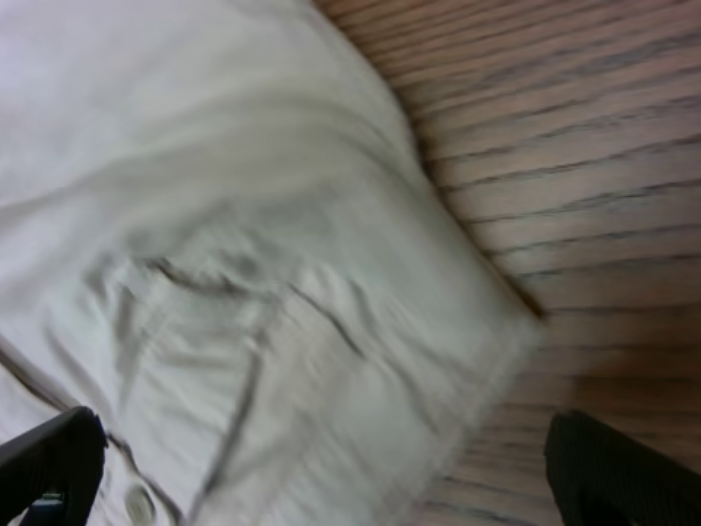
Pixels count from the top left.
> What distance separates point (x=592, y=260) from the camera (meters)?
It's 0.134 m away.
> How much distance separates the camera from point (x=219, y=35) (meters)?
The depth is 0.184 m.
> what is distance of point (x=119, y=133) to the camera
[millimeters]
208 mm.
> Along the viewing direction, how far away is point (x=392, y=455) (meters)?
0.156 m from the camera.
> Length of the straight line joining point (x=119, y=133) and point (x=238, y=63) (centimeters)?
Roughly 7.0 cm in a straight line.
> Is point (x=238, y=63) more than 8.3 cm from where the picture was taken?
Yes.
